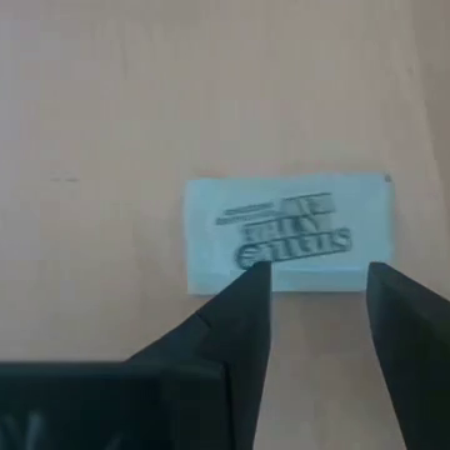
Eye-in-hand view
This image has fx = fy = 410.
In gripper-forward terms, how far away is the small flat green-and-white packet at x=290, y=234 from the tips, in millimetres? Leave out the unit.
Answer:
15
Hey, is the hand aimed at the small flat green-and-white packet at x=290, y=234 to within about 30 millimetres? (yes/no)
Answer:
Yes.
